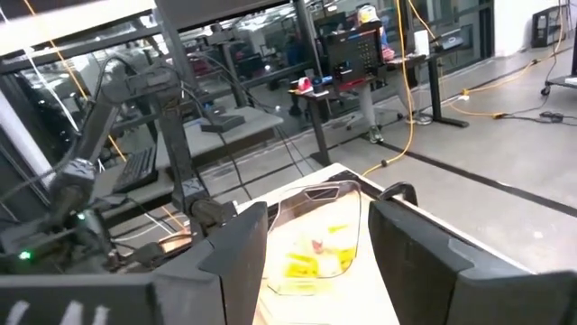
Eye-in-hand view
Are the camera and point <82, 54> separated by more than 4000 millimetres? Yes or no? no
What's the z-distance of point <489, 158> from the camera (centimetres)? 225.6
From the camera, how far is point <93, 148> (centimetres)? 49.8
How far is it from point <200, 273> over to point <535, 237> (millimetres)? 1933
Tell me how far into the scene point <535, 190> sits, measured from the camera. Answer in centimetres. 179.9
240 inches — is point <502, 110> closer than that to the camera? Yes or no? yes
